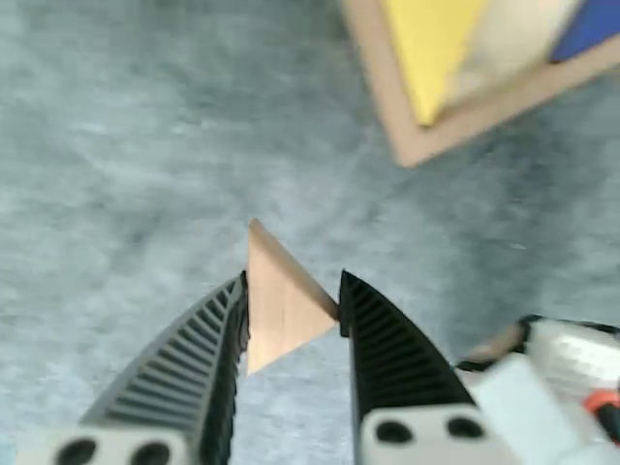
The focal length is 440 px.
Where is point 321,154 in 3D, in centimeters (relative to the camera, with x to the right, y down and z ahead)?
(0.4, -3.0, 16.0)

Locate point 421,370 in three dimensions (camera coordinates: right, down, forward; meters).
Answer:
(0.023, 0.027, 0.090)

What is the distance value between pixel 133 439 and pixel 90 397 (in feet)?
0.528

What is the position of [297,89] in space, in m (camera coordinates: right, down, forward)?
(-0.004, -0.049, 0.147)

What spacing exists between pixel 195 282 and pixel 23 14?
10.6 cm

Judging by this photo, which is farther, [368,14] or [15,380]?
[15,380]

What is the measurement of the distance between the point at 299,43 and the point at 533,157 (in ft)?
0.341

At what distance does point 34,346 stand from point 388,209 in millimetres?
160

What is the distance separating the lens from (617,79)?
0.164 m

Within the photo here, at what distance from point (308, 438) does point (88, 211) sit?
171 mm

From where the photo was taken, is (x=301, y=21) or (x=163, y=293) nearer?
(x=301, y=21)

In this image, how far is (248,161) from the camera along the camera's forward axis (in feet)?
0.515

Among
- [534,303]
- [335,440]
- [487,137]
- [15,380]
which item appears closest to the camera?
[487,137]

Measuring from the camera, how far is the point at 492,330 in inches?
8.91

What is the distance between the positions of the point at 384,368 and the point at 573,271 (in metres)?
0.166

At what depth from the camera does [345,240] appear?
0.596 feet

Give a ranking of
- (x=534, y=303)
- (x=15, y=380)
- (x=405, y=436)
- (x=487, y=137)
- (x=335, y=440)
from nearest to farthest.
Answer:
(x=405, y=436), (x=487, y=137), (x=15, y=380), (x=534, y=303), (x=335, y=440)

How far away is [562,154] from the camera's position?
6.99 inches

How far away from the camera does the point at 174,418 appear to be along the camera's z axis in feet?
0.259

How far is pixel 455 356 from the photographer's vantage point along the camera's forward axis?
0.759 feet

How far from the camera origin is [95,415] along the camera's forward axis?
7.9 cm

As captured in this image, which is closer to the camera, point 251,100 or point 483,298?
point 251,100

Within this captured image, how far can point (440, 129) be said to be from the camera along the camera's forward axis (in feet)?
0.522
